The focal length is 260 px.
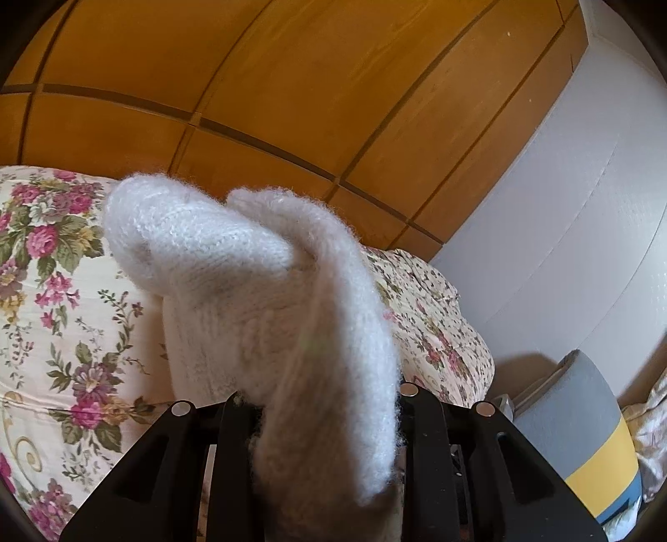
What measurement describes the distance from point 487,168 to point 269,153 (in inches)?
34.86

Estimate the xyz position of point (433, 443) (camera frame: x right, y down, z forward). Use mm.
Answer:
(27, 44, 55)

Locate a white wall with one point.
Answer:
(563, 209)

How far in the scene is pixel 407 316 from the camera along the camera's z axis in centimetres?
61.7

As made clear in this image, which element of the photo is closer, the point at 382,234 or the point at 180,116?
the point at 180,116

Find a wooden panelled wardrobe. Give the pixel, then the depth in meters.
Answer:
(292, 84), 0.372 meters

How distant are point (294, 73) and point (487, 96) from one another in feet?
2.132

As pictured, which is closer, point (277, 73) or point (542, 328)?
point (277, 73)

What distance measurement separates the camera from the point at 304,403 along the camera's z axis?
6.8cm

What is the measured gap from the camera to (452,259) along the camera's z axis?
1.136 meters

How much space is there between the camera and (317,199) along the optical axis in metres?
0.620

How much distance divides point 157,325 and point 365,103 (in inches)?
21.91

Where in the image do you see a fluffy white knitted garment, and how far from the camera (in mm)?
[259, 292], 97 mm

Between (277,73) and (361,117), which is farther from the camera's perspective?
(361,117)

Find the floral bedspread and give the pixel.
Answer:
(54,292)

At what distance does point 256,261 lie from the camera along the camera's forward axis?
0.326 ft

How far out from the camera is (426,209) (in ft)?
2.872

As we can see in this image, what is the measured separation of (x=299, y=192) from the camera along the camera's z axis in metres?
0.577

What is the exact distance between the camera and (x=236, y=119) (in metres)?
0.379

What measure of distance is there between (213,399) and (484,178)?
1.171 meters

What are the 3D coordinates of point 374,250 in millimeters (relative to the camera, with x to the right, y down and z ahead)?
(130, -86, 796)
